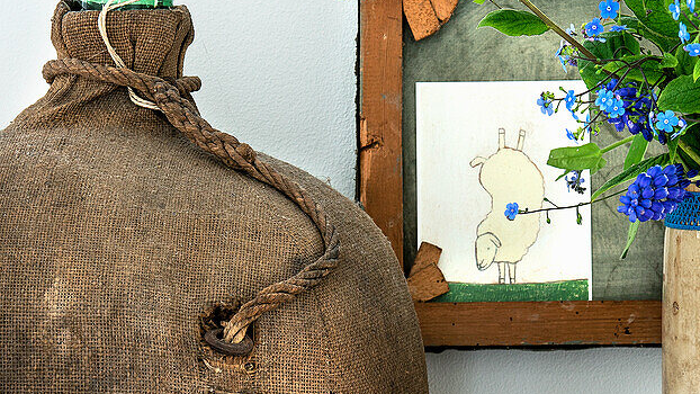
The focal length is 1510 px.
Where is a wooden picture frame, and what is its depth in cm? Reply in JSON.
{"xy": [391, 144], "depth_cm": 95.0}
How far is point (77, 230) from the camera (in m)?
0.727
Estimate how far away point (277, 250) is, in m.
0.744
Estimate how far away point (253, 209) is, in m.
0.756
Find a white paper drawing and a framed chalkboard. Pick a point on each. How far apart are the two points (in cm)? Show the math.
White paper drawing: pixel (490, 179), depth ≈ 95.9 cm
Framed chalkboard: pixel (436, 140), depth ≈ 95.7 cm
Offset in the image plane ≈ 4.2 cm
Depth offset = 95.9 - 95.7 = 0.2 cm
Distance = sqrt(offset in the image plane^2 + depth offset^2) = sqrt(4.2^2 + 0.2^2) = 4.2 cm
